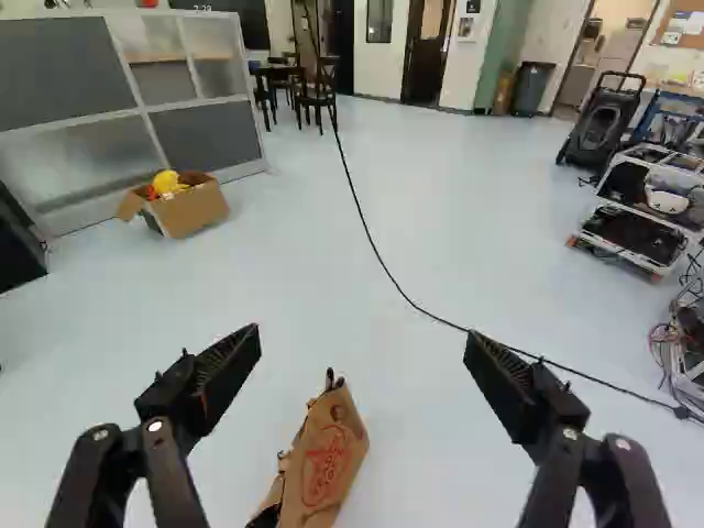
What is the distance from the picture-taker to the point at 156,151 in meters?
1.973

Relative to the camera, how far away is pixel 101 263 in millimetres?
1626

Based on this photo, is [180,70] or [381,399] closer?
[381,399]

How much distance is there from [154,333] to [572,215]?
3305 mm

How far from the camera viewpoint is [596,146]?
120.28 inches

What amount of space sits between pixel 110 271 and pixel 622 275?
3.301 metres

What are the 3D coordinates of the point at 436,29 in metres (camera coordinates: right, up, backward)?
(1.762, 5.883, -6.245)

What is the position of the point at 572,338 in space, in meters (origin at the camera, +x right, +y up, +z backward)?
(1.076, -0.333, -1.336)

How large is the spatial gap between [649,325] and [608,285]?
0.329 meters

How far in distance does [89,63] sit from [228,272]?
1.396 metres

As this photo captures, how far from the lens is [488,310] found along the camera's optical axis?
1444mm

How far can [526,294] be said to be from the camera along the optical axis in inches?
61.84

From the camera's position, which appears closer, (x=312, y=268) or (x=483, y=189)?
(x=312, y=268)

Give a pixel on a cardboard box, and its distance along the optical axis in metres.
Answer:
(196, 208), 1.779 metres

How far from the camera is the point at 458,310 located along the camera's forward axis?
4.678ft

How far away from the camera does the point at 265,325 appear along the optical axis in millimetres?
1282

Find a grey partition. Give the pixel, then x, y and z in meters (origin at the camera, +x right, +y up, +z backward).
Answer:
(83,165), at (-1.885, 0.726, -1.712)

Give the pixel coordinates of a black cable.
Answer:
(413, 303)

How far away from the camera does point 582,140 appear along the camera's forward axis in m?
3.120

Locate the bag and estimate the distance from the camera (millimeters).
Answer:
(328, 455), 683 millimeters

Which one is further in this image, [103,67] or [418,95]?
[418,95]
